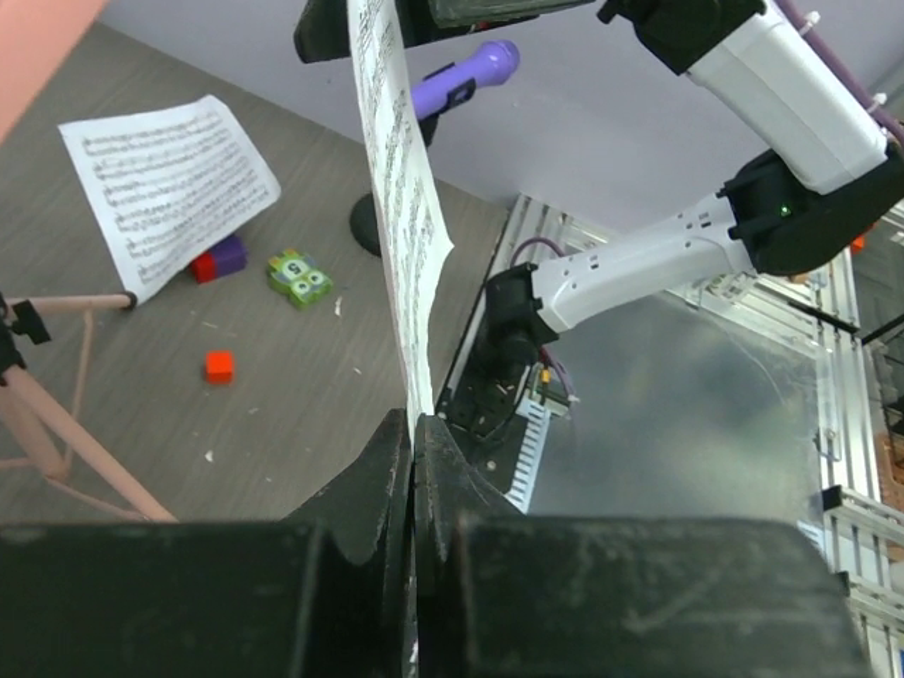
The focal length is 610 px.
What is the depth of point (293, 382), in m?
0.67
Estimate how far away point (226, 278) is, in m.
0.72
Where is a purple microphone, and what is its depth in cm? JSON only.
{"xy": [448, 88], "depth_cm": 63.8}
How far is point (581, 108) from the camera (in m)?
0.79
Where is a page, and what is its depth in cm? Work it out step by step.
Position in the image: (177, 180)
Edges: (94, 216), (257, 150)
Apparent size = √((257 - 94)² + (216 - 150)²) = 176 px
Real size ≈ 20.6 cm
Depth = focal length · real size / apparent size = 610 · 20.6 / 176 = 71.4 cm
